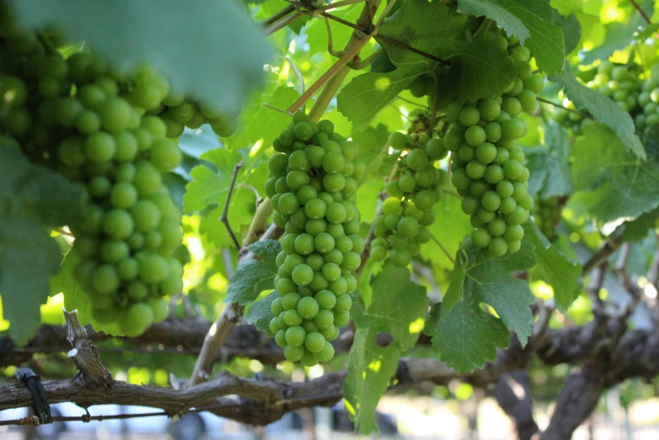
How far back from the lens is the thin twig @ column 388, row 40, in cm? 60.7 cm.
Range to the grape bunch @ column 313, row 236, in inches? 21.2 in.
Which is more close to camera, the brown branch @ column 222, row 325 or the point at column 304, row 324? The point at column 304, row 324.
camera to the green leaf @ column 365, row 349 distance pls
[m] 0.755 m.
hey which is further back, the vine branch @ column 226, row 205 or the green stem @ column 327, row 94 The vine branch.
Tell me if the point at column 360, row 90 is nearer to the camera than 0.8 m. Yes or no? Yes.
